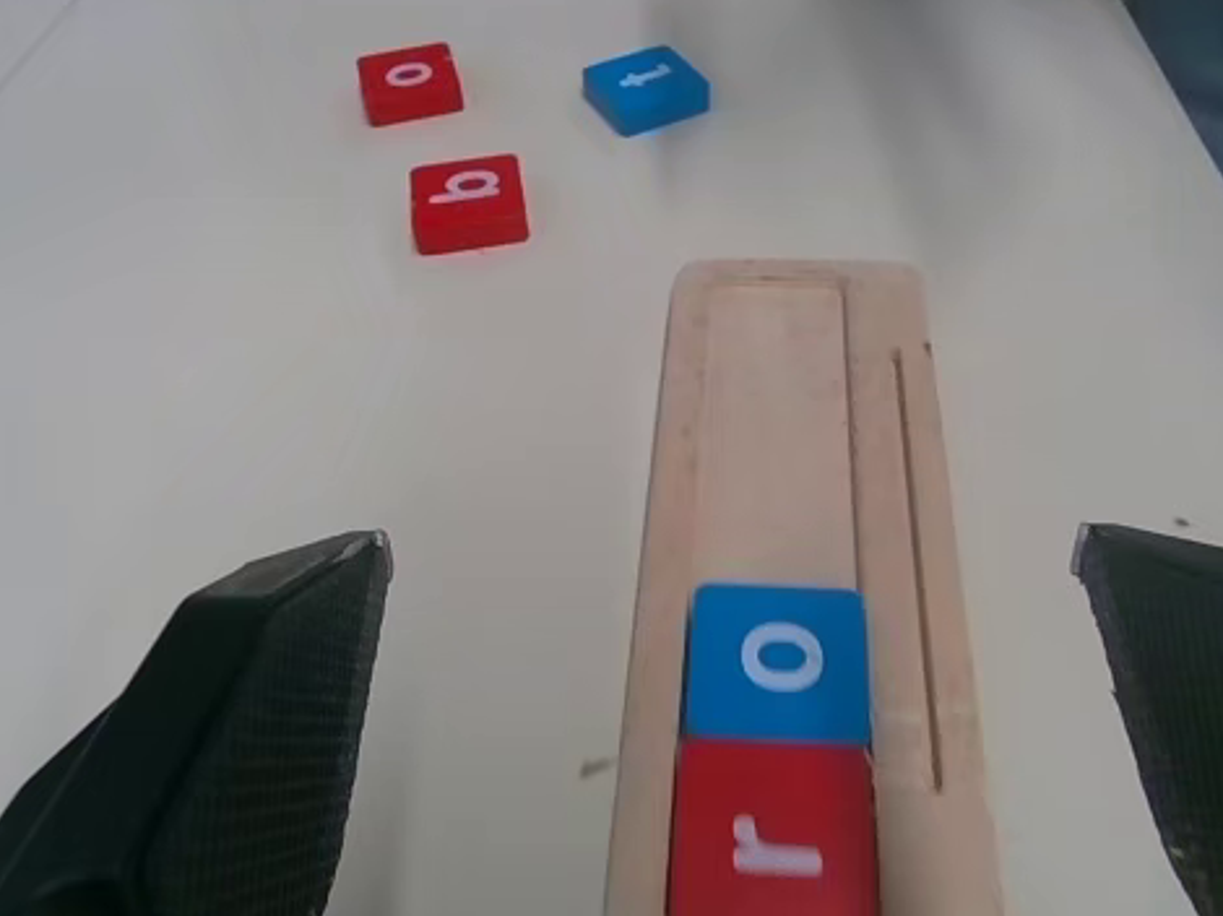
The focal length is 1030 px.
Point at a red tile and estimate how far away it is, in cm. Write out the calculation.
Position in the image: (409, 84)
Edges: (361, 93), (456, 74)
Size in the image = √((456 − 361)² + (93 − 74)²) = 97 px
Physical size ≈ 2.7 cm
Depth = focal length × physical size / size in the image = 1030 × 2.7 / 97 = 28.7 cm
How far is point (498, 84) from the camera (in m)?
0.306
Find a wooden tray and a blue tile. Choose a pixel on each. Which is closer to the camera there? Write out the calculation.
Wooden tray: pixel (797, 464), depth ≈ 20.4 cm
Blue tile: pixel (781, 657), depth ≈ 17.0 cm
Compare the depths: 17.0 < 20.4
Closer to the camera: blue tile
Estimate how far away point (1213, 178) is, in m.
0.264
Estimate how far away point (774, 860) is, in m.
0.149
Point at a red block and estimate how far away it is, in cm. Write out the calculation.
Position in the image: (774, 821)
Edges: (671, 839), (876, 847)
Size in the image = √((876 − 671)² + (847 − 839)²) = 205 px
Physical size ≈ 3.0 cm
Depth = focal length × physical size / size in the image = 1030 × 3.0 / 205 = 15.1 cm
